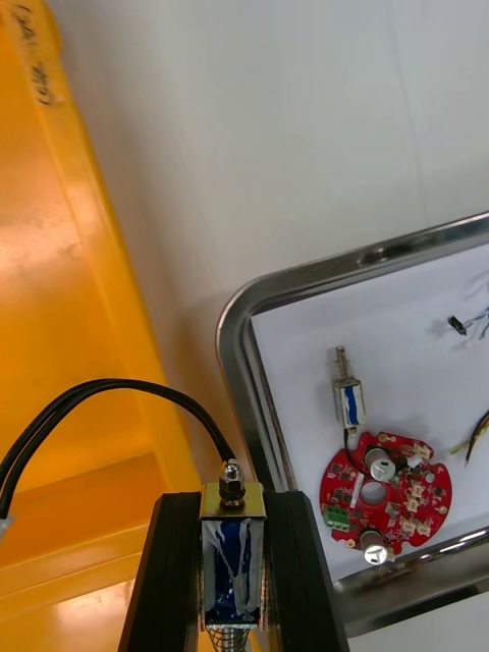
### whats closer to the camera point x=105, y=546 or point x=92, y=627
point x=105, y=546

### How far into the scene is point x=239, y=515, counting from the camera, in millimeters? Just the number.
90

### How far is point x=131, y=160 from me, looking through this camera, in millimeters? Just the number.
237

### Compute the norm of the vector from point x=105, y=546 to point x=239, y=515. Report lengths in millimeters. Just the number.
151

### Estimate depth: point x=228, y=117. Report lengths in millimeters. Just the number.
239

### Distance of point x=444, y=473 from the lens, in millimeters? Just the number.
276

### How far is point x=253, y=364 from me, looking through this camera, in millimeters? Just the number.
257

